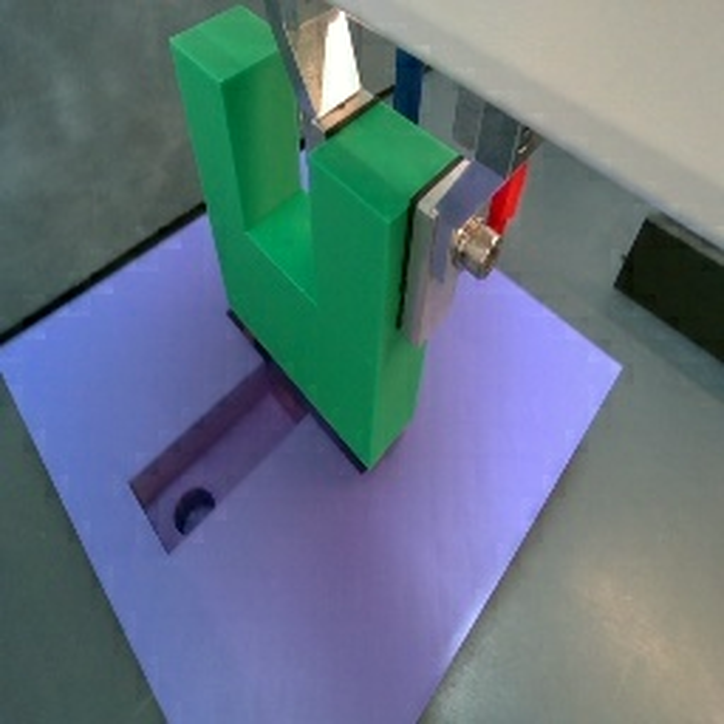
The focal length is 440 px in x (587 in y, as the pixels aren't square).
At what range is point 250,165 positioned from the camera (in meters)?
0.16

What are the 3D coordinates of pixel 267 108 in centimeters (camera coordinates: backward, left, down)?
(-15.6, 3.0, -6.8)

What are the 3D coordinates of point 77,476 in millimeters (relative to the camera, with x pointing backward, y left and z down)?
(-192, 120, 37)

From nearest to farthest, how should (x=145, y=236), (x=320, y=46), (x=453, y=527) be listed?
(x=320, y=46) < (x=453, y=527) < (x=145, y=236)

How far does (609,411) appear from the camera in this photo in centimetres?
28.2

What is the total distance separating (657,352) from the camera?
1.010ft

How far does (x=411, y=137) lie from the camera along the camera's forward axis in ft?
0.41

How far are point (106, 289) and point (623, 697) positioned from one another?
305mm

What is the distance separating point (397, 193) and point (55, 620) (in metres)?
0.23

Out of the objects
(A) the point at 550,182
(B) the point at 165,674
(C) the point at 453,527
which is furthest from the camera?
(A) the point at 550,182

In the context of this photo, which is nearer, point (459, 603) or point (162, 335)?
point (459, 603)

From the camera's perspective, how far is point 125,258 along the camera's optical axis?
13.17 inches

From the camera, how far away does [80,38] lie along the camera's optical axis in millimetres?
315

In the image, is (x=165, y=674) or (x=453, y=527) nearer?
(x=165, y=674)

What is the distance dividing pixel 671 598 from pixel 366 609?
0.17m

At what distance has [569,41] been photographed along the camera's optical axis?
0.06 m

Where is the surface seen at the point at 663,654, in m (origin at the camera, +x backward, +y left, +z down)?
(-0.213, -0.150, 0.106)

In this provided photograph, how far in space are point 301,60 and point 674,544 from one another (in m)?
0.26

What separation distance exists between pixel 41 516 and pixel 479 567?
22.9 centimetres

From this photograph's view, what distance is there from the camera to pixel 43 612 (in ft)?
0.71

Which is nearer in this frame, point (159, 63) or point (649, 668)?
point (649, 668)

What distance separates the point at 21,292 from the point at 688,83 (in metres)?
0.36

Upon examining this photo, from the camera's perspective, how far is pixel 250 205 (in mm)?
170
